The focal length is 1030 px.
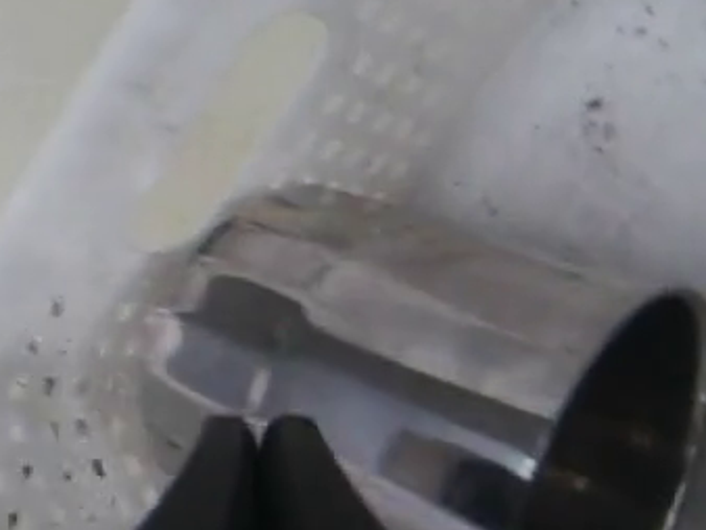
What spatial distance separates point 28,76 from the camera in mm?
313

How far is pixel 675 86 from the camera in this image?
195 millimetres

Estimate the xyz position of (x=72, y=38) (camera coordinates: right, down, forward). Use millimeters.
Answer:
(-85, -69, 302)

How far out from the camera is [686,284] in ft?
0.622

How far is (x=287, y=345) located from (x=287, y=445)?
59 millimetres

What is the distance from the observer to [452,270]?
166 millimetres

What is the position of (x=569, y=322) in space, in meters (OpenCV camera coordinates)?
(0.031, 0.008, 0.153)

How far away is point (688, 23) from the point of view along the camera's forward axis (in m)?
0.194

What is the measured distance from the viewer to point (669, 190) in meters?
0.193

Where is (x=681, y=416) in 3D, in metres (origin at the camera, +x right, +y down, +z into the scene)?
(0.055, 0.026, 0.186)

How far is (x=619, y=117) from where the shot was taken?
200 millimetres

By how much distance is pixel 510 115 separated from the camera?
0.212m

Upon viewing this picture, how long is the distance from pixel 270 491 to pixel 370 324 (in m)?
0.066

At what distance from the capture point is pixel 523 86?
0.211m
